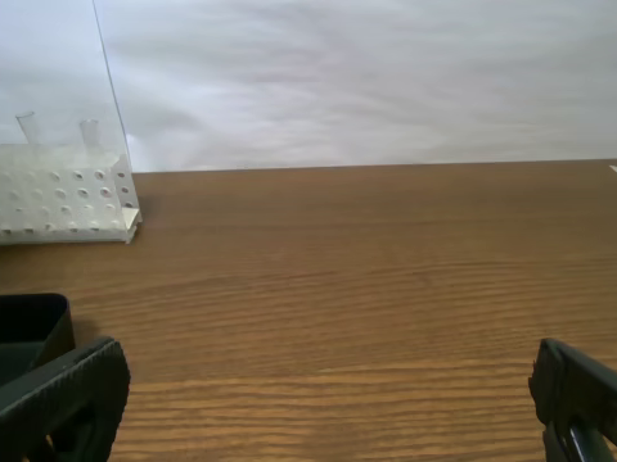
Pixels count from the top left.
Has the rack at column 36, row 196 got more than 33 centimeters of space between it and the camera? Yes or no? Yes
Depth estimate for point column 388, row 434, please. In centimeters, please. 26.7 centimeters
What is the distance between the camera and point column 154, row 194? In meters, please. 0.562 meters
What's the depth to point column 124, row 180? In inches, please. 17.5 inches
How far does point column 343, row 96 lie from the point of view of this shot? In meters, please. 0.588 meters
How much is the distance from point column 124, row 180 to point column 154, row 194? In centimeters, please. 11.9 centimeters
